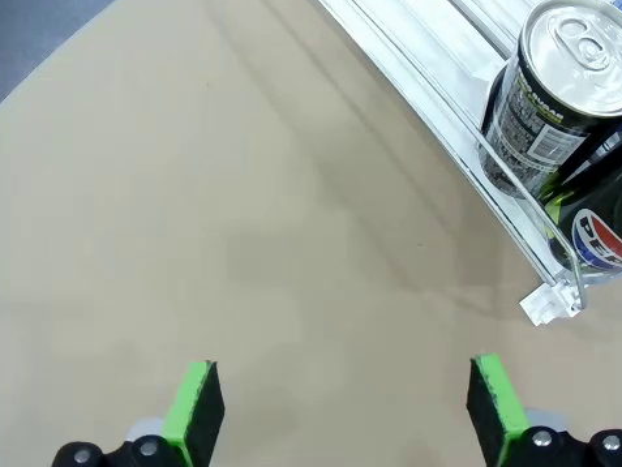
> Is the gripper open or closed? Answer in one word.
Open
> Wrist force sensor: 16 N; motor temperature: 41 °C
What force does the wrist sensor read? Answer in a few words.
16 N
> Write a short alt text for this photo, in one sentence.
An open gripper with green-padded fingers over a tan surface, with cans in a white rack at the upper right.
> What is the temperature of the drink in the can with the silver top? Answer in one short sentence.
I can't tell the can's temperature from a photo.
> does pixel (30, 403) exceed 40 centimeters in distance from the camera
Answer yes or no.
No.
